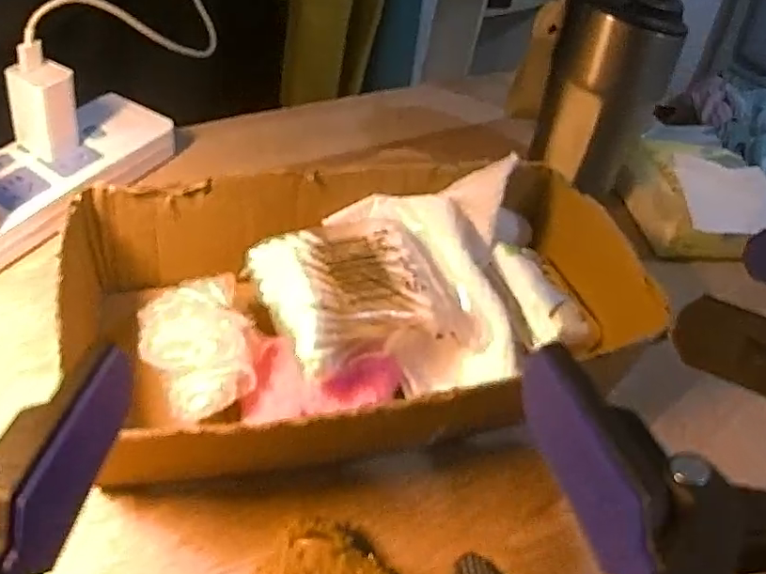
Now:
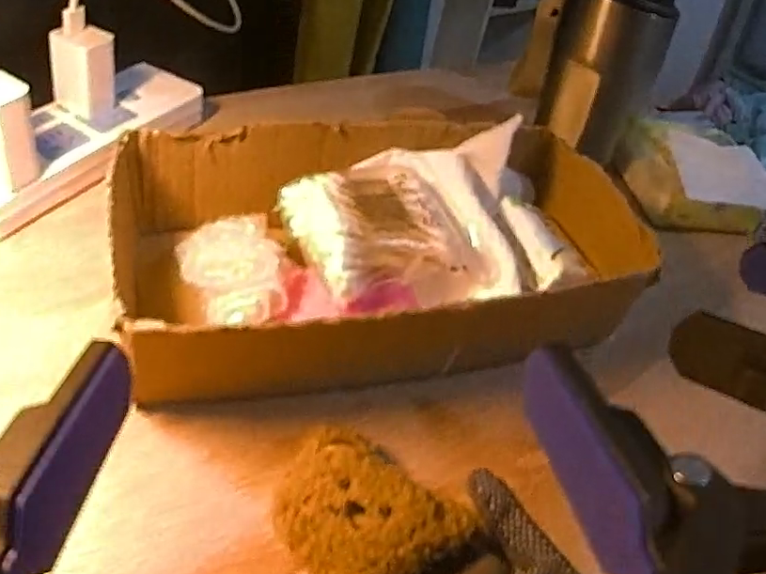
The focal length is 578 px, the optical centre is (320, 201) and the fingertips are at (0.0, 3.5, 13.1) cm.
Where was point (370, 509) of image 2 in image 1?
out of view
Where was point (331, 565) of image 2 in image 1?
out of view
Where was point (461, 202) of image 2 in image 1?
[450, 256]
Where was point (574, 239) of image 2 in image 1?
[575, 287]
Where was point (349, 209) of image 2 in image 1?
[322, 277]
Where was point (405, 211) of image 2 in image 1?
[386, 275]
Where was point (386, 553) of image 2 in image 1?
out of view
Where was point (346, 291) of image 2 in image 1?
[319, 371]
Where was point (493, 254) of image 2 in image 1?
[485, 315]
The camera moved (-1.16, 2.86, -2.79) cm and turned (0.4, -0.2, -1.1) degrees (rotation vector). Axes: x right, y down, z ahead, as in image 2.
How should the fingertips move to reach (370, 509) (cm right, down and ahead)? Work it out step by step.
In image 1: out of view, so can't triangulate
Estimated depth: about 18.2 cm
Right of the camera: about 1.7 cm
Down from the camera: about 10.8 cm
Offset = (right, down, depth) - fingertips = (1.7, 10.8, 18.2) - (0.0, 3.5, 13.1) = (1.7, 7.3, 5.1) cm
Would the fingertips close on that exact spot? no
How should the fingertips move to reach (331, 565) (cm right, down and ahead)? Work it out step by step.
In image 1: out of view, so can't triangulate
Estimated depth: about 17.1 cm
Right of the camera: about 0.4 cm
Down from the camera: about 12.6 cm
Offset = (right, down, depth) - fingertips = (0.4, 12.6, 17.1) - (0.0, 3.5, 13.1) = (0.4, 9.1, 4.0) cm
Would the fingertips close on that exact spot? no
